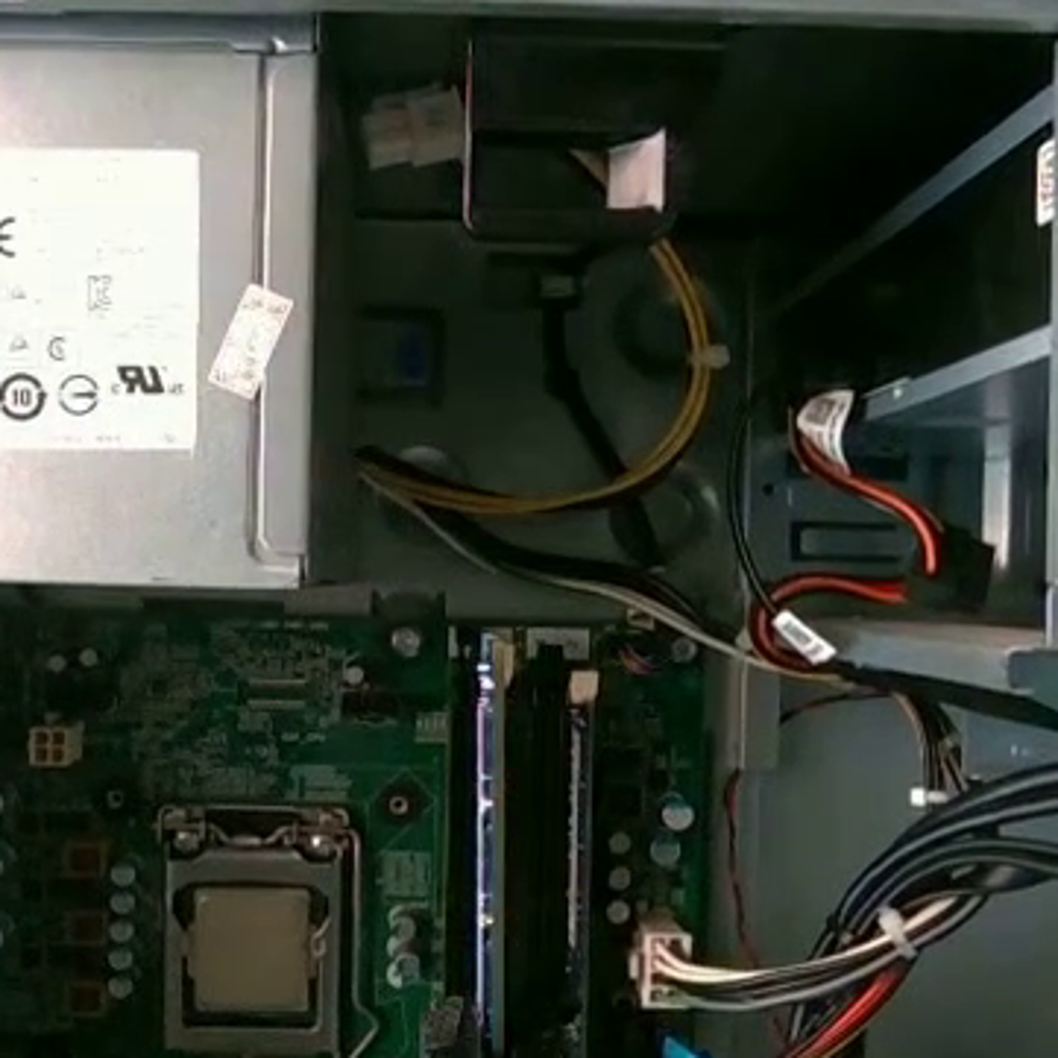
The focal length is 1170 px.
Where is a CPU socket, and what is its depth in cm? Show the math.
Pixel: (259, 874)
Endpoints: (165, 933), (347, 933)
Span in pixels = 347 - 165 = 182 px
True span ~ 4.7 cm
Distance from the camera = focal length * true span / span in pixels = 1170 * 4.7 / 182 = 30.2 cm
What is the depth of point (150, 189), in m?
0.164
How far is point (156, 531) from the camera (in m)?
0.164
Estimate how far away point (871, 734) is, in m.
0.322
